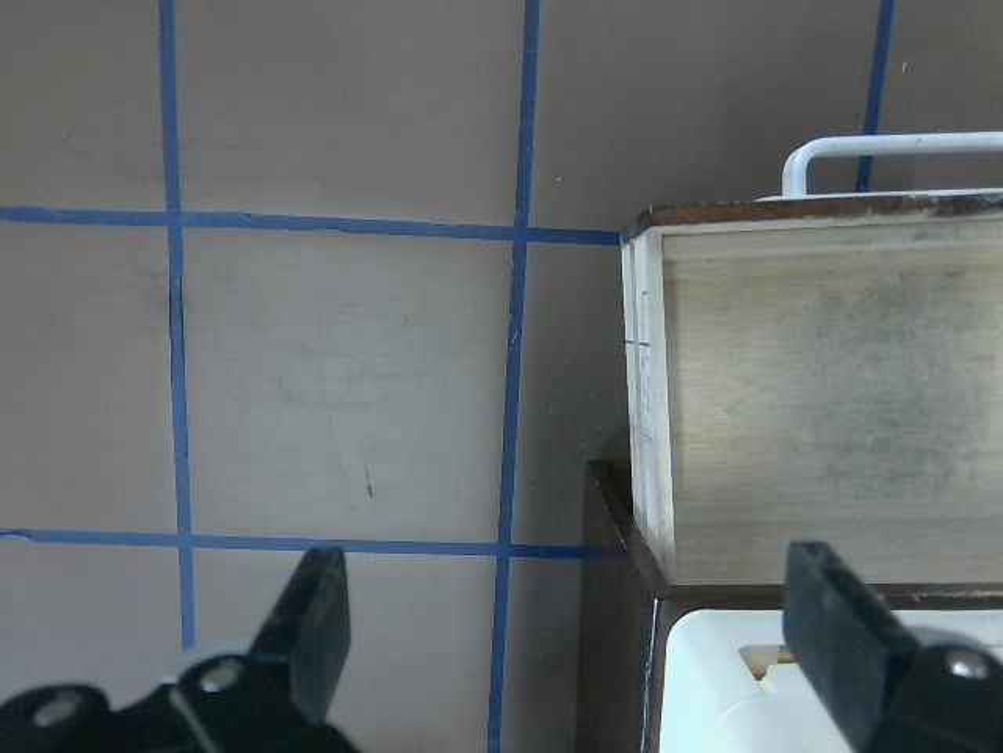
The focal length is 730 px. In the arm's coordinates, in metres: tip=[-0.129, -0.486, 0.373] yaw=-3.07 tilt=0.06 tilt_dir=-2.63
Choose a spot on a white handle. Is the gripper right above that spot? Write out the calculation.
White handle: pixel (928, 148)
Where the gripper would land: (512, 335)
Gap right in the image ≈ 0.212 m
Gap up in the image ≈ 0.111 m
Image right, in the arm's axes = (cos(yaw), sin(yaw)) = (cos(-3.07), sin(-3.07)) = (-0.997, -0.072)
Image up, in the arm's axes = (-sin(yaw), cos(yaw)) = (0.072, -0.997)
Move = gap right × image right + gap up × image up = 0.212 × (-0.997, -0.072) + 0.111 × (0.072, -0.997) = (-0.203, -0.126) m
Target = tip + move = (-0.129, -0.486) + (-0.203, -0.126) = (-0.332, -0.612) m
Distance to move = √((-0.203)² + (-0.126)²) = 0.239 m
Lined up (within 0.02 m)? 0.239 ≥ 0.02, so no
